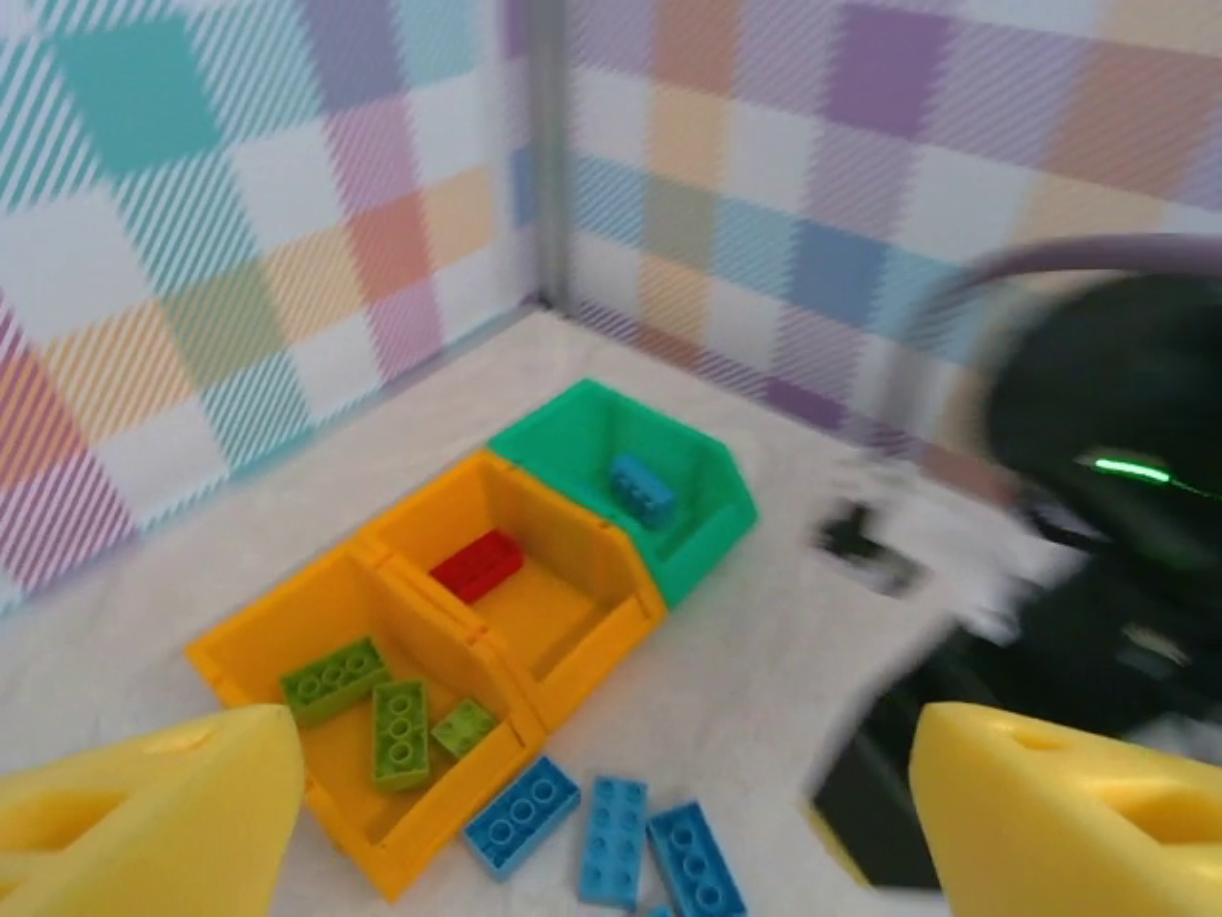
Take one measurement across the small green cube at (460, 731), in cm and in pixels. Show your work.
Real size: about 3.2 cm
Edge pixels: (444, 748), (483, 709)
Size in pixels = sqrt((483 - 444)^2 + (748 - 709)^2) = 55 px
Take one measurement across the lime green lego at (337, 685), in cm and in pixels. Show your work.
Real size: about 3.7 cm
Edge pixels: (324, 658), (348, 708)
Size in pixels = sqrt((348 - 324)^2 + (708 - 658)^2) = 55 px
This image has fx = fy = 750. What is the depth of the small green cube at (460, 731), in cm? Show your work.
Depth = focal length * real size / size in pixels = 750 * 3.2 / 55 = 43.6 cm
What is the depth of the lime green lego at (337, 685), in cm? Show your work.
Depth = focal length * real size / size in pixels = 750 * 3.7 / 55 = 50.5 cm
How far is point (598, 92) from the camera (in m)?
0.756
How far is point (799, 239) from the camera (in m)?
0.706
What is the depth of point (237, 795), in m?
0.078
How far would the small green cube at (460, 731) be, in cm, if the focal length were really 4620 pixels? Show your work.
Depth = focal length * real size / size in pixels = 4620 * 3.2 / 55 = 268.8 cm
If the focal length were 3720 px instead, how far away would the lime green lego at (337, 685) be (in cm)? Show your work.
Depth = focal length * real size / size in pixels = 3720 * 3.7 / 55 = 250.3 cm
